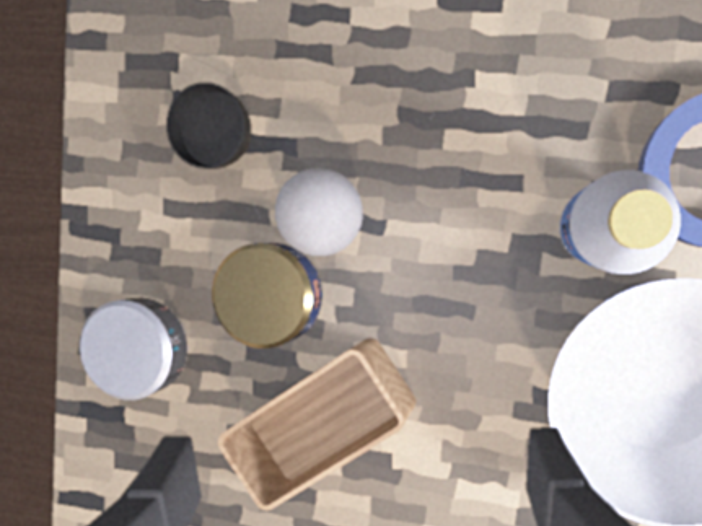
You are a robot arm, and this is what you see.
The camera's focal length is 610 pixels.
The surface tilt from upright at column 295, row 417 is 90°.
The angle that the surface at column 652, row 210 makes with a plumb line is 90°.
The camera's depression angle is 75°.
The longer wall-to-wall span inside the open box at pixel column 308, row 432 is 13.3 centimetres.
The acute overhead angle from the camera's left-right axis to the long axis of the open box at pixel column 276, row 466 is 34°.
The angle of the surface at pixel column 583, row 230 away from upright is 27°.
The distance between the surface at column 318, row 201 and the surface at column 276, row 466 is 23.7 centimetres.
